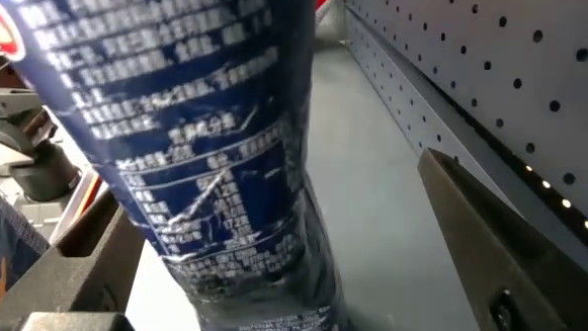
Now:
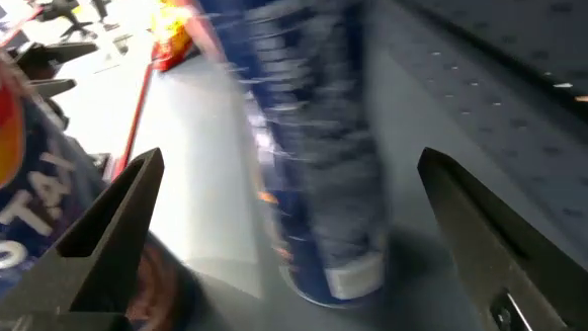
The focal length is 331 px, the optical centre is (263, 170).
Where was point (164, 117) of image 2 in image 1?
hidden
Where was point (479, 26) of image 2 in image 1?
[472, 102]
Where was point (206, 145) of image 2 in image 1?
hidden
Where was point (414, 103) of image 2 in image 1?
[400, 167]
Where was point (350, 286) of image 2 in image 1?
out of view
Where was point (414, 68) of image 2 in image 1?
[405, 128]
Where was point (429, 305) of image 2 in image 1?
out of view
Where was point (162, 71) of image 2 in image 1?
hidden
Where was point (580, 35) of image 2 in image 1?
[572, 140]
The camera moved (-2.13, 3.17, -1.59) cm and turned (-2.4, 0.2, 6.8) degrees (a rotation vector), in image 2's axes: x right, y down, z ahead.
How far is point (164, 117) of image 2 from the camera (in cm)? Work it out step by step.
Match in image 1: hidden, so can't triangulate
Estimated depth ≈ 38.0 cm
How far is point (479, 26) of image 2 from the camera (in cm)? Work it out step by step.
Match in image 1: (472, 102)
Lens distortion: small
With the camera's turn undone = (472, 102) rotated by (2.4, -0.2, -6.8) degrees = (462, 63)
Parallax in y = 63 - 26 = 37 px
Pixels from centre = 63 - 170 = -107 px
Depth = (focal length × move down - pixels from centre × move ahead) / parallax = (331 × 3.17 - (-107) × (-1.59)) / 37 = (1049.27 - 170.13) / 37 = 879.14 / 37 = 23.8 cm
